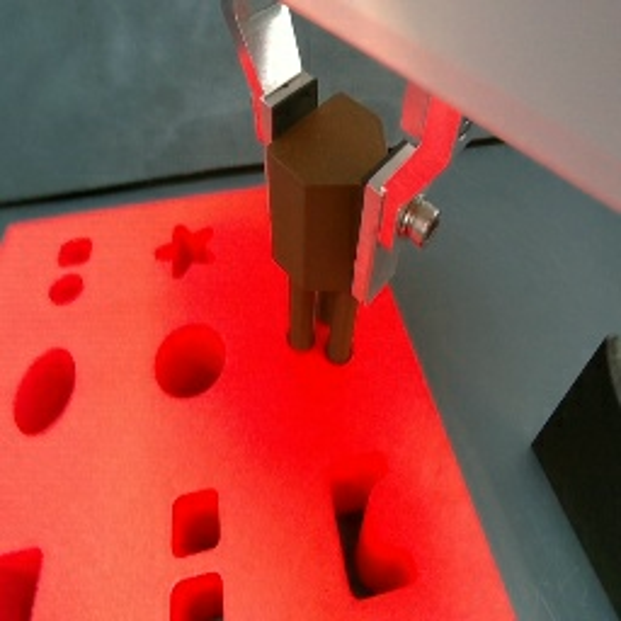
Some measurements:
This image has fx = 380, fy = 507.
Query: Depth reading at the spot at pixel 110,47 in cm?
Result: 33.4 cm.
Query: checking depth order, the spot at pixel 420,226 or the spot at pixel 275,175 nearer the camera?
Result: The spot at pixel 420,226.
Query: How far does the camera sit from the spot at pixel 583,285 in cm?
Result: 29.4 cm.
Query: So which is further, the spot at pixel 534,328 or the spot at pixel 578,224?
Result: The spot at pixel 578,224.
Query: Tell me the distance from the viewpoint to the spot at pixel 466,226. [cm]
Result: 33.2 cm.
